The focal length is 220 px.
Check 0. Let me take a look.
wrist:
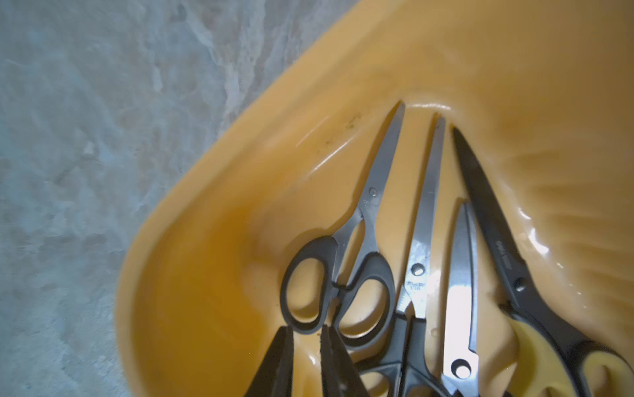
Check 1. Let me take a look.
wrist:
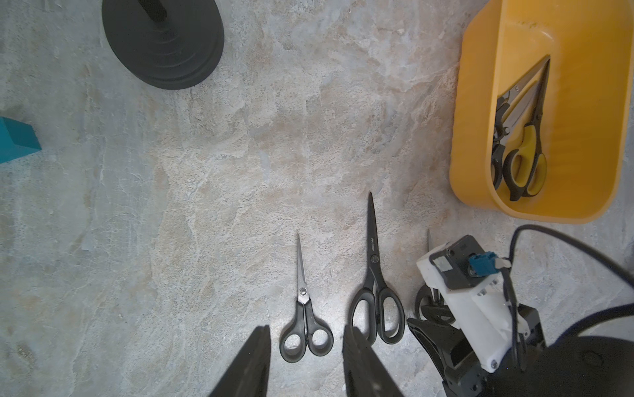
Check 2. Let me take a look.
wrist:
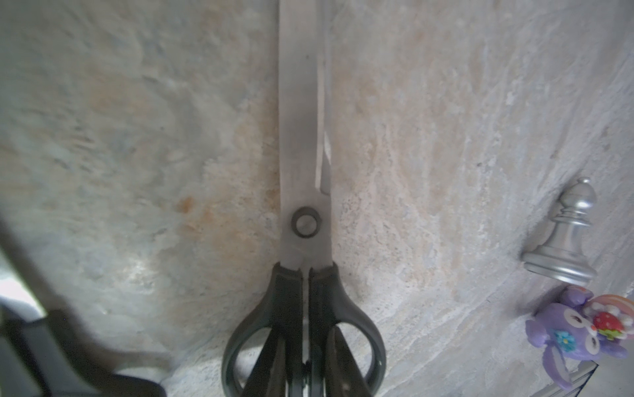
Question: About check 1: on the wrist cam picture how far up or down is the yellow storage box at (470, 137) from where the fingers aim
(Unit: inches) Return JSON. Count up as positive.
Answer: {"up_in": 1.5}

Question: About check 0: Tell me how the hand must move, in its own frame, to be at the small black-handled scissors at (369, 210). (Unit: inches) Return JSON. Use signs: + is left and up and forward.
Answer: {"left_in": -1.1, "up_in": 1.4, "forward_in": 1.3}

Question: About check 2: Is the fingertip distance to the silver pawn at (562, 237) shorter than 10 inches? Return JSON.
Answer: {"answer": true}

